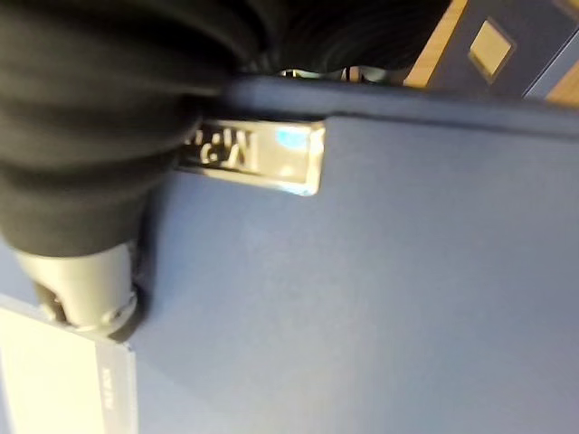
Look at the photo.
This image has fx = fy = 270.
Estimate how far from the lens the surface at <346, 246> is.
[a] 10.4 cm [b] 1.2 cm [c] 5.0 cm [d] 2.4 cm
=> a
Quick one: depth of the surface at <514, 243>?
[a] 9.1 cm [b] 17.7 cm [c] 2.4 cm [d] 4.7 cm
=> a
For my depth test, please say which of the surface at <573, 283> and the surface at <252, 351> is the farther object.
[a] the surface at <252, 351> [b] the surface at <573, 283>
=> a
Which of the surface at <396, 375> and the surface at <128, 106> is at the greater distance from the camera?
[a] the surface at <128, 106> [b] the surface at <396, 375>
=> b
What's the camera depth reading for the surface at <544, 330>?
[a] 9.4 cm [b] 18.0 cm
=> a
